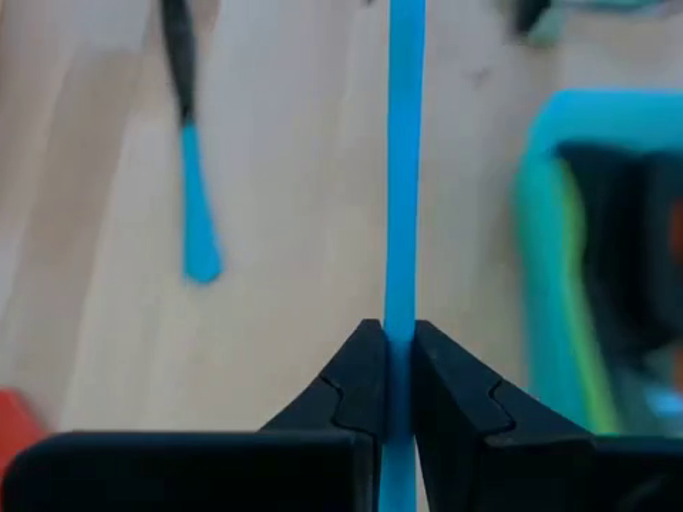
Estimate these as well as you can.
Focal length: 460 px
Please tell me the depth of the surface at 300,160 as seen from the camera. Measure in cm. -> about 29.6 cm
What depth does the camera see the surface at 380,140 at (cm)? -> about 29.8 cm
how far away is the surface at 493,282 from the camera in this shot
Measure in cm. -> about 27.6 cm
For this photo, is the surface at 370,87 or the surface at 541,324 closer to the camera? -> the surface at 541,324
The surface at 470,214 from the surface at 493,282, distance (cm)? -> about 4.5 cm
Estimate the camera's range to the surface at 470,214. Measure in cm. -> about 28.6 cm
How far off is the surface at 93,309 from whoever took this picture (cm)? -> about 28.0 cm
